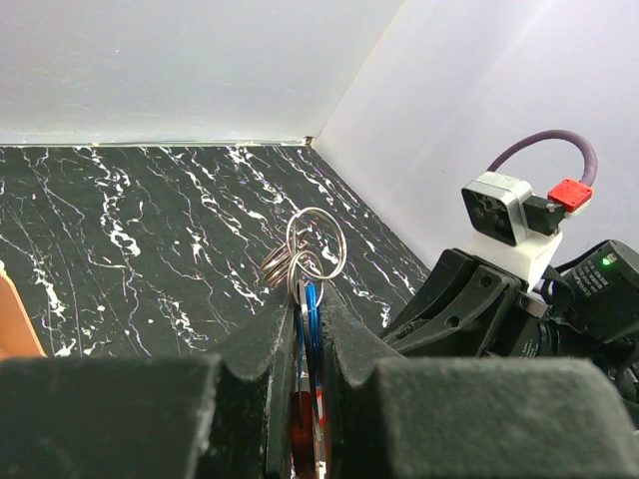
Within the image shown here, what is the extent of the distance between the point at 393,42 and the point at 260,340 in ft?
2.863

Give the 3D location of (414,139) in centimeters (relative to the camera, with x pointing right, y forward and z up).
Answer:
(21.6, 82.2, 21.7)

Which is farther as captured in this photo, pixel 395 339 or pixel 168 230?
pixel 168 230

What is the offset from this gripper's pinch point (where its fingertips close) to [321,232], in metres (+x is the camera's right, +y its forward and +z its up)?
(0.019, 0.543, 0.037)

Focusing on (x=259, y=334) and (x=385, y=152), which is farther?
(x=385, y=152)

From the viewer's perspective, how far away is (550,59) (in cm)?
65.0

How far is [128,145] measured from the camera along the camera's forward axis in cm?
58.9

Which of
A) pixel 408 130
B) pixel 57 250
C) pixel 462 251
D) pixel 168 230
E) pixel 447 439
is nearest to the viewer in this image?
pixel 447 439

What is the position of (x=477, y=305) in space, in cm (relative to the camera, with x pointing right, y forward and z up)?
(10.3, 24.2, -4.0)

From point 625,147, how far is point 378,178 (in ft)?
1.454

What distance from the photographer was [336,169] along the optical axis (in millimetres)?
917

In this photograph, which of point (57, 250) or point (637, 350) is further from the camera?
point (57, 250)

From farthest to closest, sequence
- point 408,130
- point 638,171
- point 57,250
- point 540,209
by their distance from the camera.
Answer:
point 408,130, point 638,171, point 57,250, point 540,209

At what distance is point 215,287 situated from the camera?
1.580 ft

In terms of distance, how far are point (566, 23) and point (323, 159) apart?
1.709 feet

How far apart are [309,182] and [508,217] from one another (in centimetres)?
57.9

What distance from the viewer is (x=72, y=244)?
1.382 feet

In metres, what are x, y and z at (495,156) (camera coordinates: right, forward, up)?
(0.344, 0.729, 0.161)

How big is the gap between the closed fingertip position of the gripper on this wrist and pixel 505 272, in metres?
0.163

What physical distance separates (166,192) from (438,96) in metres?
0.555

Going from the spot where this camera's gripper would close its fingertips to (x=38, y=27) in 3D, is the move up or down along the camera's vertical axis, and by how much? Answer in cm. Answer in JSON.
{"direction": "up", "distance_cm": 26.0}

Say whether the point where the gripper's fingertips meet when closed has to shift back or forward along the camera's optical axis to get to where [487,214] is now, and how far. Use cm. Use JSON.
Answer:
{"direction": "forward", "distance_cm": 11.3}

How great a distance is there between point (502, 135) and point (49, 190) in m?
0.723

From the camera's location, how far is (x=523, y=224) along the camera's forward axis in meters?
0.253

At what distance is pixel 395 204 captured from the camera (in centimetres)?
87.6

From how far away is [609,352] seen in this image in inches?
11.47

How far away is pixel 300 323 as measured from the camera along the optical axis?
121mm
